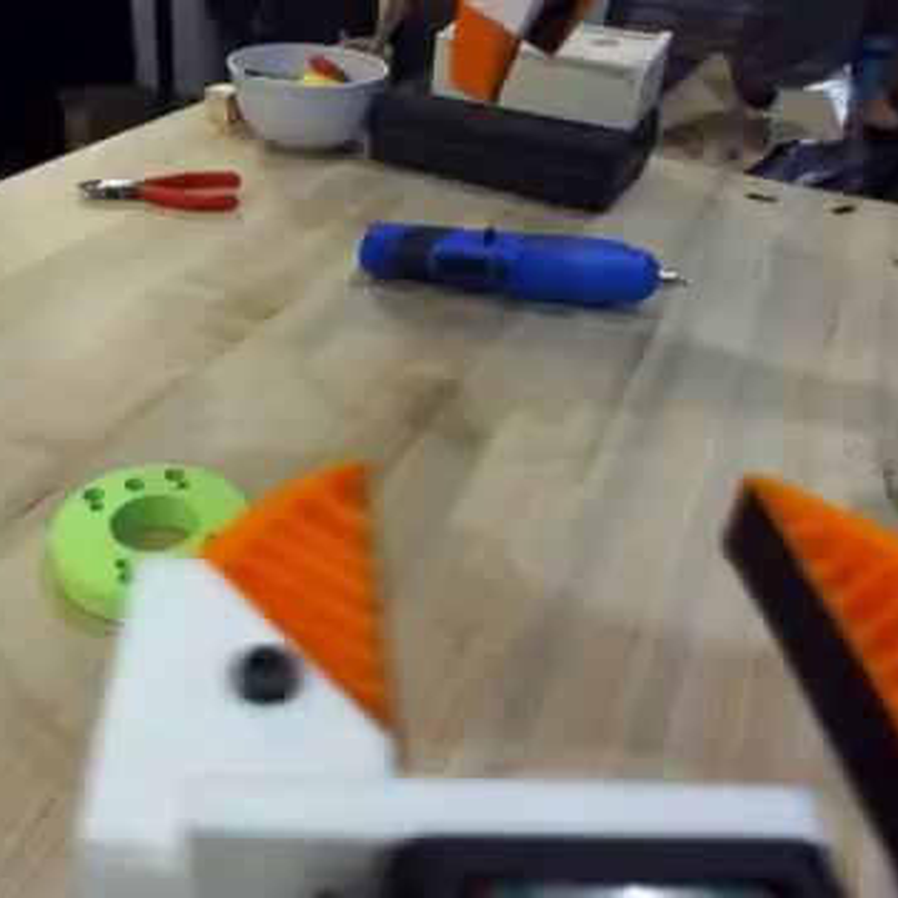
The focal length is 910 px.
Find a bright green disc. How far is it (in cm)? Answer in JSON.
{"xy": [148, 530], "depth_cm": 41.7}
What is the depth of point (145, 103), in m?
2.262
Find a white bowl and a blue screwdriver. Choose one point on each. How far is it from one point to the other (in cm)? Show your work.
White bowl: pixel (308, 88), depth ≈ 79.8 cm
Blue screwdriver: pixel (507, 260), depth ≈ 61.5 cm
Offset across the image ≈ 23.7 cm
Depth offset = 79.8 − 61.5 = 18.3 cm
Distance = √(offset across the image² + depth offset²) = √(23.7² + 18.3²) = 29.9 cm
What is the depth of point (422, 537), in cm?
43.1
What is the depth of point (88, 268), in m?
0.647
